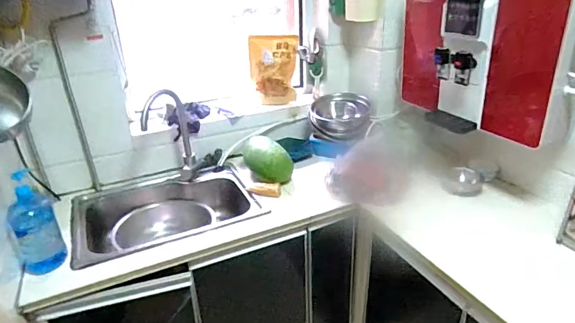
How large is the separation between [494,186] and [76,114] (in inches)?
58.75

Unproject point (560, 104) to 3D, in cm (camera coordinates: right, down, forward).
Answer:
(70.5, -14.8, 100.7)

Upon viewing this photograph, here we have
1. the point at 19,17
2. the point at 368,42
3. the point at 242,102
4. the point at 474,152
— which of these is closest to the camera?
the point at 19,17

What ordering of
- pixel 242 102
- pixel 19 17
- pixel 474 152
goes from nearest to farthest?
1. pixel 19 17
2. pixel 474 152
3. pixel 242 102

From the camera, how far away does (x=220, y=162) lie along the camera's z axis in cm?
159.5

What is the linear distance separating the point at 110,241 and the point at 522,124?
1333 millimetres

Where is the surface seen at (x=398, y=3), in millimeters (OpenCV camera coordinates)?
(396, -562, 1387)

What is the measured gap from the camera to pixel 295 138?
167.2cm

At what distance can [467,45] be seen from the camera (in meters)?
1.14

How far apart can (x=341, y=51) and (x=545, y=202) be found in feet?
3.08

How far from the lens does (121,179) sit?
155.0cm

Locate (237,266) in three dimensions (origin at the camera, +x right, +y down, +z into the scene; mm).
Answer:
(-196, 410, 1516)

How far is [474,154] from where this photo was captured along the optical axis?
1425 mm

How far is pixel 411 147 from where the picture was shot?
1410mm

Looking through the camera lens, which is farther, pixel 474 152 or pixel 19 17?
pixel 474 152

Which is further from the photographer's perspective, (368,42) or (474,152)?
(368,42)

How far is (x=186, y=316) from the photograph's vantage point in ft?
4.44

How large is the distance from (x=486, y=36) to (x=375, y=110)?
24.26 inches

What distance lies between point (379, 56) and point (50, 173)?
133.9cm

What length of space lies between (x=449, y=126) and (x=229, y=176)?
0.82m

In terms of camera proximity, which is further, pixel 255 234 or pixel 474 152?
pixel 474 152

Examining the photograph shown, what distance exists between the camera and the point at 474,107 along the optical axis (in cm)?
119.4

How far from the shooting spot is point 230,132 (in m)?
1.61
